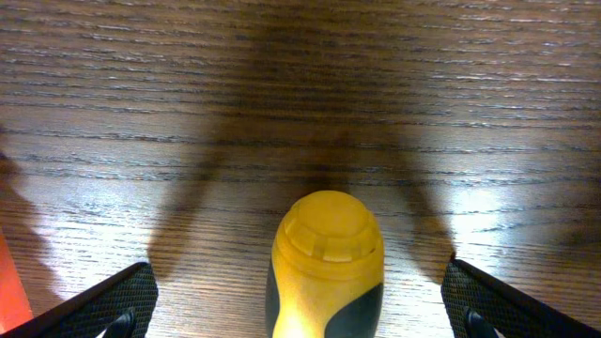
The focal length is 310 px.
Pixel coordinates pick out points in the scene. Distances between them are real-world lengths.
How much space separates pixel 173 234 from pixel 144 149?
2.8cm

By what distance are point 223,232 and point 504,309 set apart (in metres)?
0.07

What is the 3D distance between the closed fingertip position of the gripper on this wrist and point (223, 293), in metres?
0.03

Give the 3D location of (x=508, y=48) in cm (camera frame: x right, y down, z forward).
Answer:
(4.8, -2.8, 7.0)

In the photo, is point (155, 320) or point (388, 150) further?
point (155, 320)

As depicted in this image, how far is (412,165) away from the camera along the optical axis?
8.2cm

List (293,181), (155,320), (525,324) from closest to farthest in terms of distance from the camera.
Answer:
1. (525,324)
2. (293,181)
3. (155,320)

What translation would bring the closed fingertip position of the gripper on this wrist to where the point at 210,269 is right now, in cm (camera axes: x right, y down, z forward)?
(-2.8, -0.1, 0.3)

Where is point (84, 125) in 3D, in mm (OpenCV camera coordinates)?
(-57, -12, 79)

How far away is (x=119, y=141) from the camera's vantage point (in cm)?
8.1

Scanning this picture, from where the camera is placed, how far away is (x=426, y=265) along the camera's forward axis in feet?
0.32

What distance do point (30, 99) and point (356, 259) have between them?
0.292ft

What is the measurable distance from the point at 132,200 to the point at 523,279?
0.12m

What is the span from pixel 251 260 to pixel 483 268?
7.4 cm

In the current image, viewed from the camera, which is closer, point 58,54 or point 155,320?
point 58,54

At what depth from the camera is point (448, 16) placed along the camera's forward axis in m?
0.07

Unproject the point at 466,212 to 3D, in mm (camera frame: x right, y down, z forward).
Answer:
(48, 12, 88)

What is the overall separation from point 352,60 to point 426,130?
0.03 meters

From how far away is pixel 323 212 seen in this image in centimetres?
6.5

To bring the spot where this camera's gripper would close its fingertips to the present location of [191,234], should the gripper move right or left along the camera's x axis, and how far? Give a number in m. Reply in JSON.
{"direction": "left", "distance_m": 0.033}

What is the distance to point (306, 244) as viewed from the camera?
2.46 inches

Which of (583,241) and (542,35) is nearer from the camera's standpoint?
(542,35)

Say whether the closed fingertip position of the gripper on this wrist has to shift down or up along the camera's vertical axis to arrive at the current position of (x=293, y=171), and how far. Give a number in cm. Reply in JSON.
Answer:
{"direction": "up", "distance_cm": 3.3}

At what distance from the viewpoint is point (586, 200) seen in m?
0.09

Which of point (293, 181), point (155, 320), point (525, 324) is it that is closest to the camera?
point (525, 324)

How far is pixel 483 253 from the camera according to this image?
94 millimetres

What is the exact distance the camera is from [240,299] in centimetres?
10.4
